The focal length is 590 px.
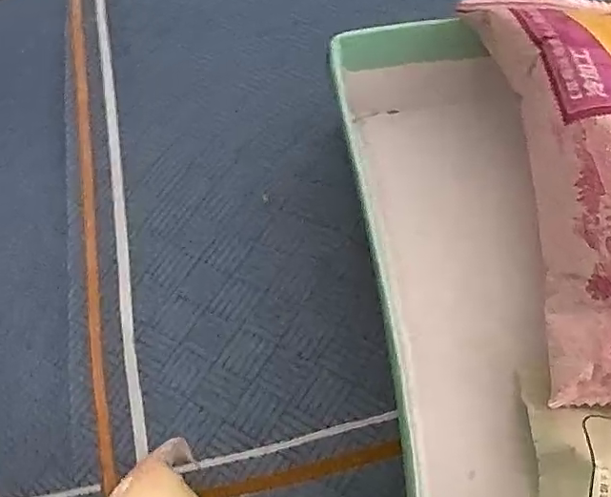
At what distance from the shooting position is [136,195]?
16.7 cm

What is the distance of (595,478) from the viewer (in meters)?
0.10

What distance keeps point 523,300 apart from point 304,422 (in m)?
0.06

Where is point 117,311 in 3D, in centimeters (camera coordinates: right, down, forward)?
(-5.0, 1.6, 15.0)

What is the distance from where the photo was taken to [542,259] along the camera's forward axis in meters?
0.13

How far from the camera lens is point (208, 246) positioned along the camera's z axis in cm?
15.6

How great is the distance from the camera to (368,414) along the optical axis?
130mm

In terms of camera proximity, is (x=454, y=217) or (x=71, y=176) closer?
(x=454, y=217)

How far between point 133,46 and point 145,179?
6.2 centimetres

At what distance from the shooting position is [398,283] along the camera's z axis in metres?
0.14

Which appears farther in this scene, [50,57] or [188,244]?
[50,57]

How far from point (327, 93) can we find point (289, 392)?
0.299 ft

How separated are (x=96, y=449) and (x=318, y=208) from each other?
8.5cm

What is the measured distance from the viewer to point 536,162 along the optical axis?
13.0 centimetres

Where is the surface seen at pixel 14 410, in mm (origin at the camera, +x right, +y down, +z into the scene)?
(-78, 42, 139)

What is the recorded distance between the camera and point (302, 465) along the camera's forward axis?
0.414ft

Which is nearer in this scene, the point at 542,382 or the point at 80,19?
the point at 542,382

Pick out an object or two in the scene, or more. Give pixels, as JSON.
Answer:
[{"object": "teal-rimmed tray", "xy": [387, 261]}]
